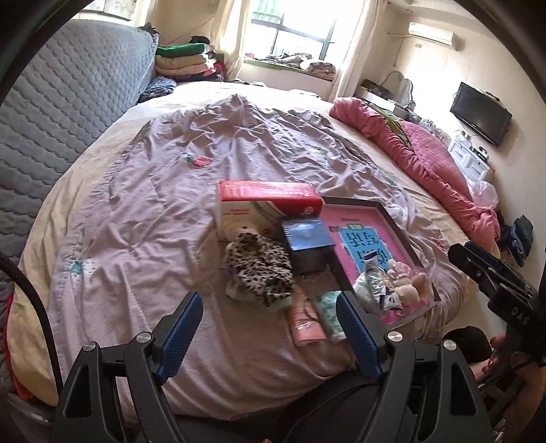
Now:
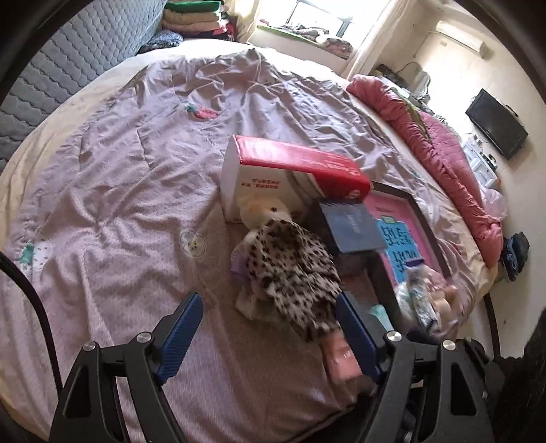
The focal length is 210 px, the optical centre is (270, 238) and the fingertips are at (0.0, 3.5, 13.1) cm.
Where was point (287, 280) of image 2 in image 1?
[251, 267]
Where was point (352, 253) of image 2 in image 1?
[301, 250]
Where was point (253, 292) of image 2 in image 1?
[236, 282]
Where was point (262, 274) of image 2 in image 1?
[236, 265]
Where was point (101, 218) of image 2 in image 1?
[133, 243]
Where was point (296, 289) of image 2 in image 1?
[256, 271]
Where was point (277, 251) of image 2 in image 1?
[246, 252]
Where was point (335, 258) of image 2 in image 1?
[291, 255]
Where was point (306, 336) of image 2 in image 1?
[264, 302]
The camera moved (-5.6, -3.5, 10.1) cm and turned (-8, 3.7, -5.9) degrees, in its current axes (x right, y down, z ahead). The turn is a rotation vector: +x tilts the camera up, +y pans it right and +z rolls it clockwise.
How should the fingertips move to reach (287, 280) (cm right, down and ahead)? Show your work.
Match in image 1: (251, 267)
Lens distortion: small
Without the rotation = (251, 267) rotated by (8, -3.7, 5.9) degrees = (236, 235)
Parallax in x = 236 - 287 = -51 px
Pixels from centre = 236 - 270 = -34 px
Depth = (focal length * move right - pixels from centre * move ahead) / parallax = (210 * (-5.6) - (-34) * 10.1) / (-51) = (-1176 - (-343.4)) / (-51) = -832.6 / (-51) = 16.3 cm
Right of the camera = (x - centre x) * depth / focal length = (287 - 270) * 16.3 / 210 = 1.3 cm
Down from the camera = (y - centre y) * depth / focal length = (280 - 238) * 16.3 / 210 = 3.3 cm
From the fingertips = (right, down, depth) - fingertips = (1.3, 3.3, 16.3) - (0.0, 3.5, 13.1) = (1.3, -0.2, 3.2) cm
Between the fingers? no
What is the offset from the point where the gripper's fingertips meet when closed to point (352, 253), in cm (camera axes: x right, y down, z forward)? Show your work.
Match in image 1: (301, 250)
Lens distortion: small
Without the rotation = (301, 250) rotated by (8, -3.7, 5.9) degrees = (287, 223)
Parallax in x = 287 - 352 = -65 px
Pixels from centre = 287 - 270 = 17 px
Depth = (focal length * move right - pixels from centre * move ahead) / parallax = (210 * (-5.6) - 17 * 10.1) / (-65) = (-1176 - 171.7) / (-65) = -1347.7 / (-65) = 20.7 cm
Right of the camera ≈ 8.6 cm
Down from the camera ≈ 1.5 cm
From the fingertips = (right, down, depth) - fingertips = (8.6, 1.5, 20.7) - (0.0, 3.5, 13.1) = (8.6, -2.0, 7.6) cm
Between the fingers? no
